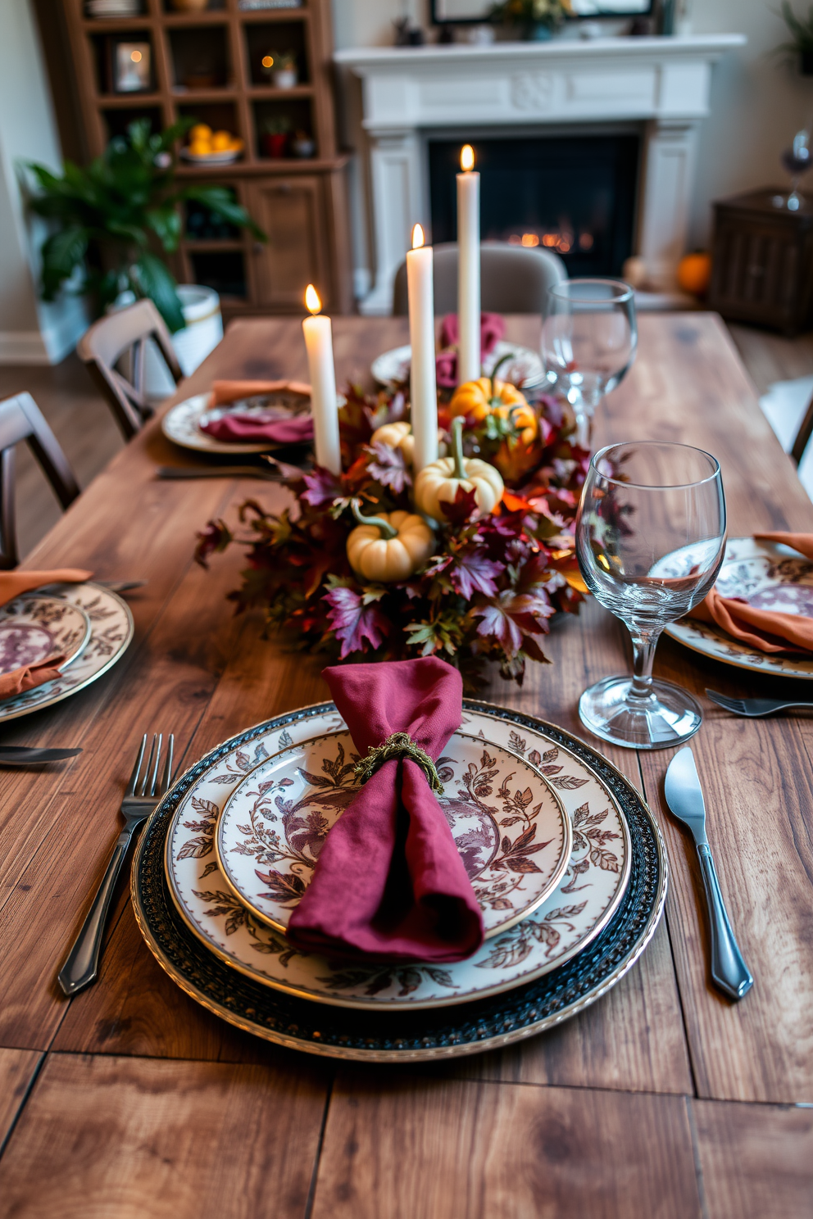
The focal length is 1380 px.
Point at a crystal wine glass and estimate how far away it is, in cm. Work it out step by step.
Pixel: (648, 574)
Endpoints: (637, 747), (656, 442)
Size in pixels = √((656 − 637)² + (747 − 442)²) = 306 px
Actual size ≈ 21.6 cm
Distance = focal length × actual size / size in pixels = 1380 × 21.6 / 306 = 97.4 cm
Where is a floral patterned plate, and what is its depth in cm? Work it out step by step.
Pixel: (397, 983)
Endpoints: (134, 866), (628, 876)
Size in pixels = √((628 − 134)² + (876 − 866)²) = 494 px
Actual size ≈ 29.6 cm
Distance = focal length × actual size / size in pixels = 1380 × 29.6 / 494 = 82.7 cm
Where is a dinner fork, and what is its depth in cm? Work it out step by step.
Pixel: (100, 906)
Endpoints: (69, 994), (170, 736)
Size in pixels = √((170 − 69)² + (994 − 736)²) = 277 px
Actual size ≈ 17.4 cm
Distance = focal length × actual size / size in pixels = 1380 × 17.4 / 277 = 86.7 cm
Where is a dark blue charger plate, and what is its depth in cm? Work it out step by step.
Pixel: (417, 1024)
Endpoints: (161, 962), (655, 926)
Size in pixels = √((655 − 161)² + (962 − 926)²) = 495 px
Actual size ≈ 28.1 cm
Distance = focal length × actual size / size in pixels = 1380 × 28.1 / 495 = 78.3 cm
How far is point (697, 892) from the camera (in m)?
0.864
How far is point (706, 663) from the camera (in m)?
1.096
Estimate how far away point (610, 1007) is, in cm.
78.9
